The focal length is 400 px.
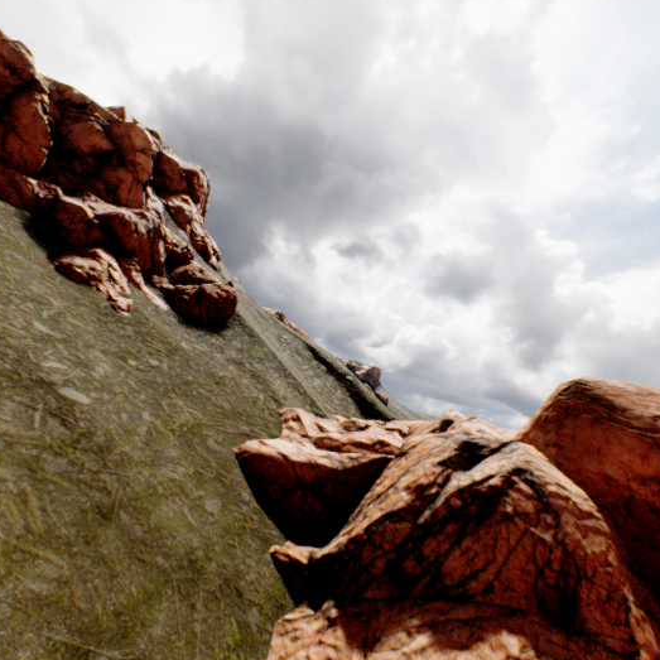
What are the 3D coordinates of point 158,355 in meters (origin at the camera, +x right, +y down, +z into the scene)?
(-12.38, 1.74, 29.13)

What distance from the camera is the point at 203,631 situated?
15.4 m

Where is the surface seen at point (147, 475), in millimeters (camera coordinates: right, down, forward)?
(-8518, 6677, 19139)

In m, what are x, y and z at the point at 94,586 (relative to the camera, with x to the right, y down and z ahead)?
(-7.83, 8.43, 13.86)

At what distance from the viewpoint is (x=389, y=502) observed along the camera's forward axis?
19.9 m

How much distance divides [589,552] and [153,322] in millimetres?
30618

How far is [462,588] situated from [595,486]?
24.9ft

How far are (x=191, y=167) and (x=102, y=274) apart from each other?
39.2 metres

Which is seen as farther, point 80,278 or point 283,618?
point 80,278

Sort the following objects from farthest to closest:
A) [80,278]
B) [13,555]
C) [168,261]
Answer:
[168,261]
[80,278]
[13,555]

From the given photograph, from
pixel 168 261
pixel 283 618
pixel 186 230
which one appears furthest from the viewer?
pixel 186 230

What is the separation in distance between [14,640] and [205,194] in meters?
65.2

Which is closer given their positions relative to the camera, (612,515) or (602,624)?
(602,624)

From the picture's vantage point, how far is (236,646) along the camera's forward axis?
1577 cm

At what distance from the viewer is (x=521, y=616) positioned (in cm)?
1431

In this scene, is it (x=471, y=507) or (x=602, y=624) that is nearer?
(x=602, y=624)

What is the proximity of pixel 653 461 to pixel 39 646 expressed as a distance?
2244 cm

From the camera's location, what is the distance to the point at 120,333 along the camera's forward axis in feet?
91.6

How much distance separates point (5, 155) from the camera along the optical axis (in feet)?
99.1

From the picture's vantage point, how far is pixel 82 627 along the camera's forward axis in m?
12.7

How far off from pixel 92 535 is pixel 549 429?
20867 millimetres

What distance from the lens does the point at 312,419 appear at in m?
33.4

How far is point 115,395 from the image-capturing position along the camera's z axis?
22122mm
